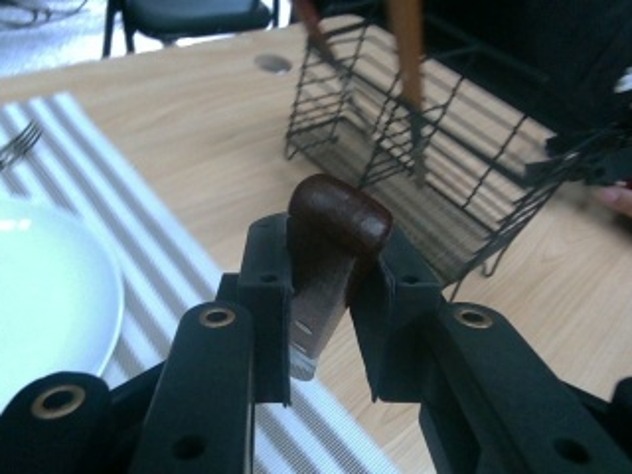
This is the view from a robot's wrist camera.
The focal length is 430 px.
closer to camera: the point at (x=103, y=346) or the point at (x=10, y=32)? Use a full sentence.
Weighing the point at (x=103, y=346) against the point at (x=10, y=32) for camera distance, the nearer is the point at (x=103, y=346).
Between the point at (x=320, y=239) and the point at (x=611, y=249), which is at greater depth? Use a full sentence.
Between the point at (x=320, y=239) and the point at (x=611, y=249), the greater distance from the camera belongs to the point at (x=611, y=249).
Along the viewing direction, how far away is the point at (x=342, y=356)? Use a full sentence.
The z-distance from the camera to the point at (x=342, y=356) is 0.29 m.
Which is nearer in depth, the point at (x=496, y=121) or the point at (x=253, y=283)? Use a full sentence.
Of the point at (x=496, y=121) and the point at (x=253, y=283), the camera is closer to the point at (x=253, y=283).
